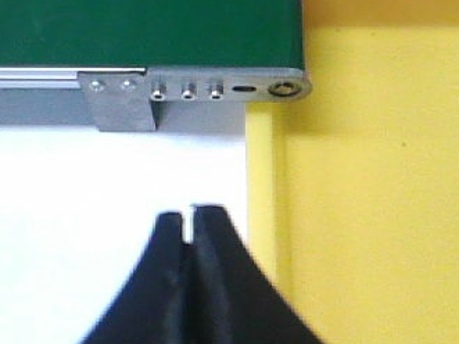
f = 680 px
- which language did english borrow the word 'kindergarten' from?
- German
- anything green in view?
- yes
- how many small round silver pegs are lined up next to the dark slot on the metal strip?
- three
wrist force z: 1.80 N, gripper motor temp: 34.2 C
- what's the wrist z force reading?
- 1.80 N
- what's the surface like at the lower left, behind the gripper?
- plain white surface
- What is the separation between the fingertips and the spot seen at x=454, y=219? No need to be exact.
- 0.28 metres
